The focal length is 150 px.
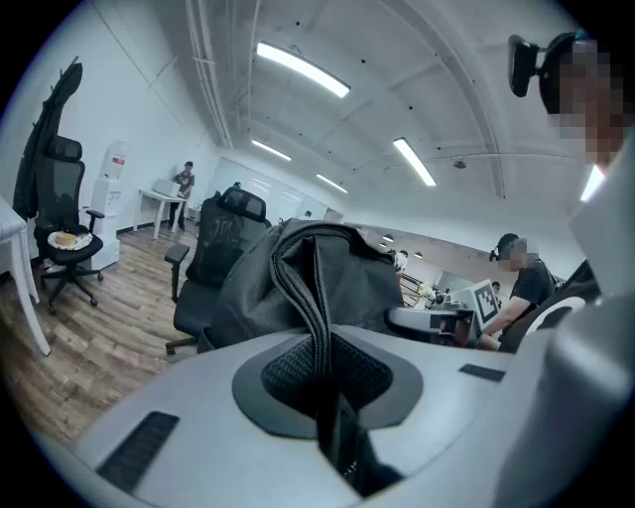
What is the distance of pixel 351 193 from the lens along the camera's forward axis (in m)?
5.754

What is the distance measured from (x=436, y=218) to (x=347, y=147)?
10.296 feet

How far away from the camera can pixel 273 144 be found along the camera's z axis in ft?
13.563

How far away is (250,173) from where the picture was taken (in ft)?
15.081

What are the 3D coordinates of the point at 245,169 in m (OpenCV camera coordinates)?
(-2.553, -2.928, 4.500)

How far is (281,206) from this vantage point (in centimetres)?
526.1

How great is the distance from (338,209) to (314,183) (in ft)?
4.778

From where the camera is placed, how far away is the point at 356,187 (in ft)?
18.574

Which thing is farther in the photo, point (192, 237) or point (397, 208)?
point (397, 208)

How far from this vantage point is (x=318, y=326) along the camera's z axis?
89 millimetres

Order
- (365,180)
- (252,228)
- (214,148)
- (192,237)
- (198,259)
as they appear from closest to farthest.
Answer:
(198,259) → (252,228) → (192,237) → (214,148) → (365,180)

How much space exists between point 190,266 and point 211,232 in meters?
0.274

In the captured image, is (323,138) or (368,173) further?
(368,173)

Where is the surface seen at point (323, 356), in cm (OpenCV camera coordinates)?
(0.3, 7.1, 9.1)

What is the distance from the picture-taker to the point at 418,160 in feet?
6.278

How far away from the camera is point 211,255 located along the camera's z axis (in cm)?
91.9

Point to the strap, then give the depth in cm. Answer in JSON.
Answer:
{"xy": [316, 317], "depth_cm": 9.0}

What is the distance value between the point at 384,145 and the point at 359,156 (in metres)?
1.032
